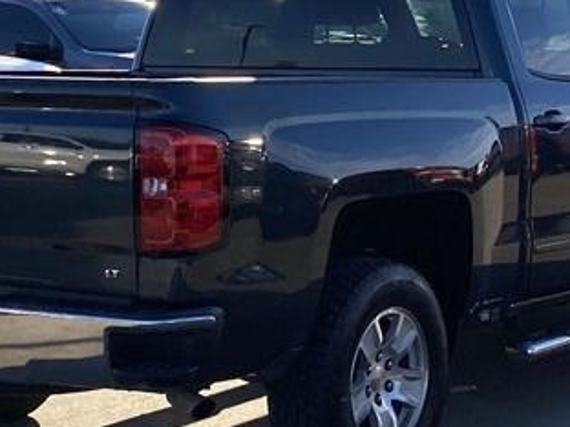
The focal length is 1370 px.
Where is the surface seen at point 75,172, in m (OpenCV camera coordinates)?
(-0.63, -0.12, 4.14)

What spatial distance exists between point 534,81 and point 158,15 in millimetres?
1853

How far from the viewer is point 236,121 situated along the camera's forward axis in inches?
164

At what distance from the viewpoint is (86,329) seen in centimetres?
407

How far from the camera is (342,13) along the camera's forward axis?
5.82 meters

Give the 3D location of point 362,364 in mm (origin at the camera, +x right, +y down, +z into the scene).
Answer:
(273, 531, 4841)

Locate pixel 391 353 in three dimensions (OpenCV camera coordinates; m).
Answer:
(0.39, 0.51, 4.98)

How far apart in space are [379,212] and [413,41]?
3.16ft

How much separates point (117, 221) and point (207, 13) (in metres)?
2.33

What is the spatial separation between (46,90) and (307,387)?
51.4 inches

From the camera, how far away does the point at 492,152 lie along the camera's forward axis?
5.20 m

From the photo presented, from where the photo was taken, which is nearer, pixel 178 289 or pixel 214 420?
pixel 178 289

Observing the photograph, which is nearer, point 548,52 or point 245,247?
point 245,247

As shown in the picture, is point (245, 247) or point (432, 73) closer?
point (245, 247)

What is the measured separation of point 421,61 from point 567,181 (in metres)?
0.78

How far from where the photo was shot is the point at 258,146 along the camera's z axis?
13.9ft

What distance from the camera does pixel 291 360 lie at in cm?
457

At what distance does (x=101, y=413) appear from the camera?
5967 mm

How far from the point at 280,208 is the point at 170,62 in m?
2.14

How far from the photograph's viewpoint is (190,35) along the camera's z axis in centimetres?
626

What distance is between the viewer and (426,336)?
506cm
